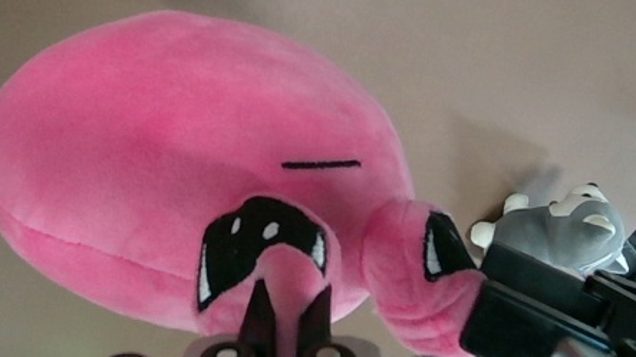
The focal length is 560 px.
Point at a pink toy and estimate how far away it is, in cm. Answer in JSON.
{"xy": [175, 158], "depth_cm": 20.1}
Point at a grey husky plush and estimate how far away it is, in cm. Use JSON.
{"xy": [574, 234], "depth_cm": 74.8}
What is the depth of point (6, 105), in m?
0.209
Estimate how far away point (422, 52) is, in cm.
64.4
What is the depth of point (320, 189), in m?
0.209
